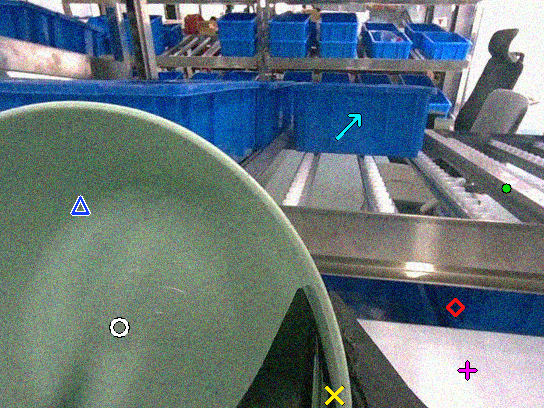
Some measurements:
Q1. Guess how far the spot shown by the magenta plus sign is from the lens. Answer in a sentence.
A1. Relative to the camera, the spot shown by the magenta plus sign sits at a depth of 48.4 cm.

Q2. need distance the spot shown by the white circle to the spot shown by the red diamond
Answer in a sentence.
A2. The distance separating the spot shown by the white circle and the spot shown by the red diamond is roughly 93.5 cm.

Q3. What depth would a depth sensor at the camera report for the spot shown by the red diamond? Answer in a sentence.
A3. The z-distance from the camera to the spot shown by the red diamond is 88.4 cm.

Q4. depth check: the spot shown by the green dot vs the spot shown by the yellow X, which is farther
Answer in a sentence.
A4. Comparing how far the spot shown by the green dot and the spot shown by the yellow X are from the camera, the farther is the spot shown by the green dot.

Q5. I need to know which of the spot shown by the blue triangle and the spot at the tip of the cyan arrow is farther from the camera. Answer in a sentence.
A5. Of the spot shown by the blue triangle and the spot at the tip of the cyan arrow, the one sitting further away is the spot at the tip of the cyan arrow.

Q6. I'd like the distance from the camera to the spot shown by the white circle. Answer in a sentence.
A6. The spot shown by the white circle sits 11.9 cm from the camera.

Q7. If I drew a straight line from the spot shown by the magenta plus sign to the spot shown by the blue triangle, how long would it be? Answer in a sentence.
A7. Going straight from the spot shown by the magenta plus sign to the spot shown by the blue triangle covers 53.8 cm.

